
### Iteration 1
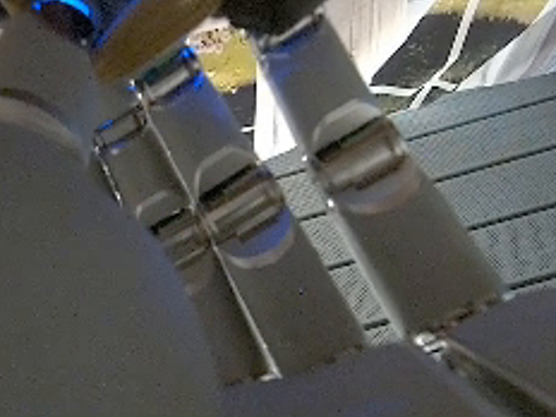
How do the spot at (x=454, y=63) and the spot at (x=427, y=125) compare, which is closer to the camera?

The spot at (x=454, y=63)

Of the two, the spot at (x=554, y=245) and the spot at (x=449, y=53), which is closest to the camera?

The spot at (x=449, y=53)


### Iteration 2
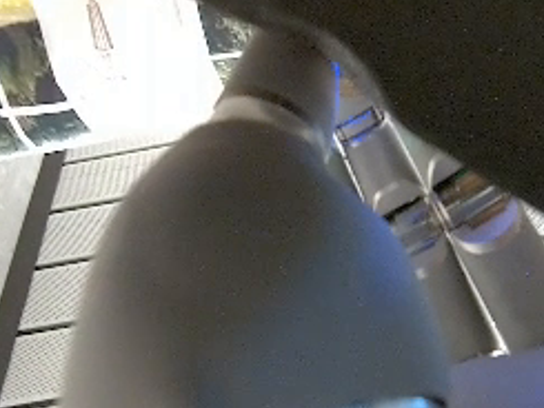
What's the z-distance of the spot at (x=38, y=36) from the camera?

2.1 feet

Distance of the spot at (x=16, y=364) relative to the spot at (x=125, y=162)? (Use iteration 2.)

2.2 feet

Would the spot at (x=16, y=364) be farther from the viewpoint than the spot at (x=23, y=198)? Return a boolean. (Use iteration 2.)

False


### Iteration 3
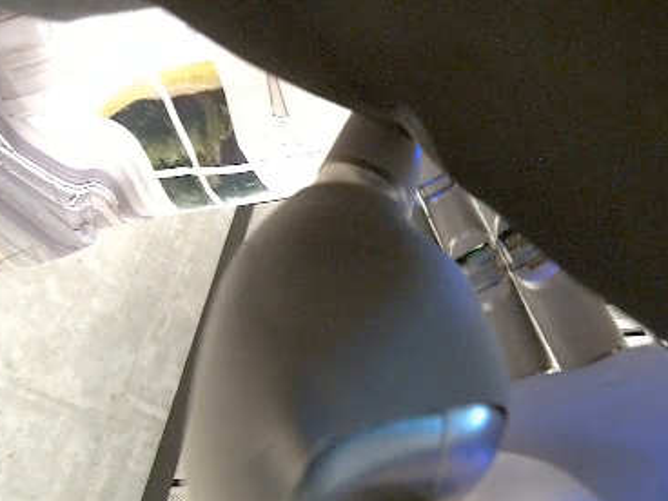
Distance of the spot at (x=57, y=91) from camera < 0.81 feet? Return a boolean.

False

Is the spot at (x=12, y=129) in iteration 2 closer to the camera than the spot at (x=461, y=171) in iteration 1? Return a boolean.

True

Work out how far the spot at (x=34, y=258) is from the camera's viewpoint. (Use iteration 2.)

5.2 feet

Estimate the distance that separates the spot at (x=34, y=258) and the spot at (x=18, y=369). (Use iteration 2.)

1.1 feet

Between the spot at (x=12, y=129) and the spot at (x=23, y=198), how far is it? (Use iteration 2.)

3.7 feet

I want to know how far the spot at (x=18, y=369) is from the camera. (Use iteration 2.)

4.5 feet

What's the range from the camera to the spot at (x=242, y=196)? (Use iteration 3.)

2.1 feet

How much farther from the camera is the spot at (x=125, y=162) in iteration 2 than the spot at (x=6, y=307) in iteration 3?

2.4 feet

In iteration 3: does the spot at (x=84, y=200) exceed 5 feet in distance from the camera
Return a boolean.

False

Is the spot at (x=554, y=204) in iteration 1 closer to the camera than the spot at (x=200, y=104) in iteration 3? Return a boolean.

False

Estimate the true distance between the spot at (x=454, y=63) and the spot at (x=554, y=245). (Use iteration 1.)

3.4 feet

